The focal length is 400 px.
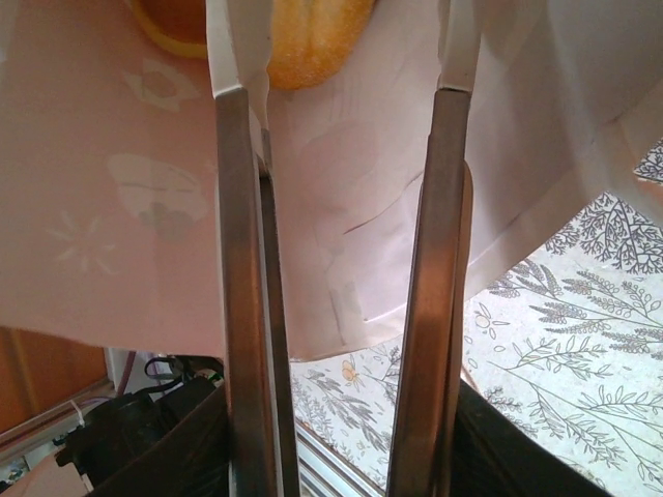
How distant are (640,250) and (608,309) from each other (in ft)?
0.102

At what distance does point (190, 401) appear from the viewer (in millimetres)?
393

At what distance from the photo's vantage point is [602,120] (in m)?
0.160

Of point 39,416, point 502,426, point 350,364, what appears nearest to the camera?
point 502,426

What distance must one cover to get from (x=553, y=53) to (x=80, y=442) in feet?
1.334

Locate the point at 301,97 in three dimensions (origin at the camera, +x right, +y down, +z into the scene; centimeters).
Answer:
(-1.9, -9.5, 24.7)

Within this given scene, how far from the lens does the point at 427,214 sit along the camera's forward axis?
0.083m

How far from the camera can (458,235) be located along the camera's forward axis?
0.267 feet

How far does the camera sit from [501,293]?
0.217m

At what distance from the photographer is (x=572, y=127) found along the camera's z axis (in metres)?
0.166

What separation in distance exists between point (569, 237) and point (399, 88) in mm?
113

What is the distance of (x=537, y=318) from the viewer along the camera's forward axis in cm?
20.8

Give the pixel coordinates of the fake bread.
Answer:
(311, 41)

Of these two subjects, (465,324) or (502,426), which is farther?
(465,324)

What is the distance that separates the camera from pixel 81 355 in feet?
2.156

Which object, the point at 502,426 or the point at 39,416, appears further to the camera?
the point at 39,416

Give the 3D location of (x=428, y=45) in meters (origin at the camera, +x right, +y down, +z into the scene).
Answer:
(0.047, -0.103, 0.199)

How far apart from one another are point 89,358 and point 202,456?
0.729 metres
